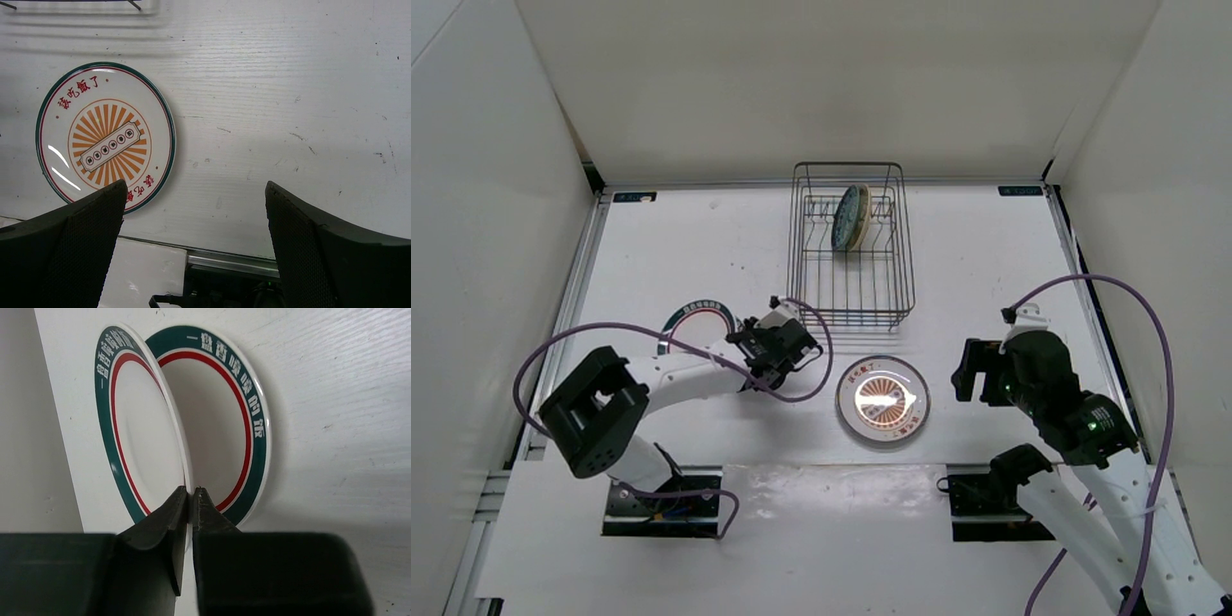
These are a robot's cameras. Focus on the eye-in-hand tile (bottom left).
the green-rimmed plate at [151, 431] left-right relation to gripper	left
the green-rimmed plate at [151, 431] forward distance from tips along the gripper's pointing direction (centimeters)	7.8
